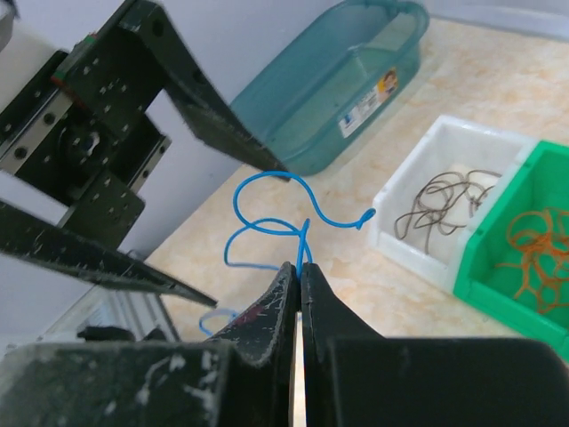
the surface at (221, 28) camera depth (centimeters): 66
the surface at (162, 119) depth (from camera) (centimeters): 68
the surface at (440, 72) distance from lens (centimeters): 61
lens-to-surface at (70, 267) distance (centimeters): 19
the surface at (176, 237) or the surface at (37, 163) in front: surface at (37, 163)
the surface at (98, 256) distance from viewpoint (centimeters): 20
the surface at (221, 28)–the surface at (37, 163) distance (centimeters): 54
